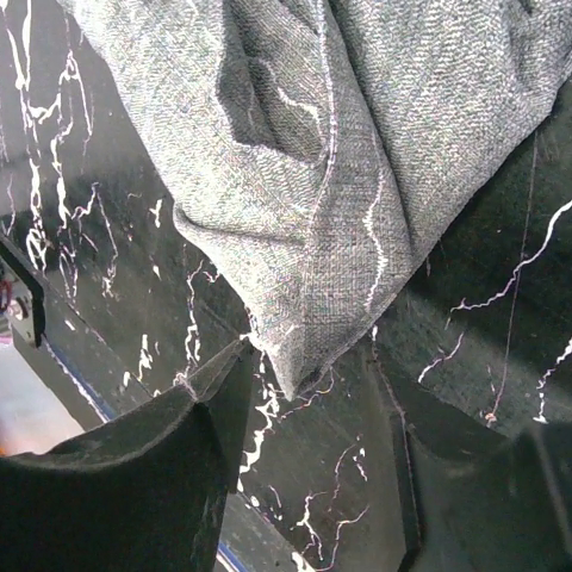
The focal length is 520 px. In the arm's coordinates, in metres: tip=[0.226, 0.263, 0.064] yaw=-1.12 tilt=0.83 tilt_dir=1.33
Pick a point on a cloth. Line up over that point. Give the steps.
Cloth: pixel (330, 113)
Where the gripper would land: (330, 336)
Error right in the picture ≈ -0.002 m
Error up in the picture ≈ 0.064 m
Picture right, in the arm's axes = (cos(yaw), sin(yaw)) = (cos(-1.12), sin(-1.12)) = (0.436, -0.900)
Picture up, in the arm's axes = (-sin(yaw), cos(yaw)) = (0.900, 0.436)
Move = error right × picture right + error up × picture up = -0.002 × (0.436, -0.900) + 0.064 × (0.900, 0.436) = (0.057, 0.030) m
New position = tip + move = (0.226, 0.263) + (0.057, 0.030) = (0.283, 0.293) m
Distance to move = √(0.057² + 0.030²) = 0.064 m
Lined up already (within 0.02 m)? 0.064 ≥ 0.02, so no
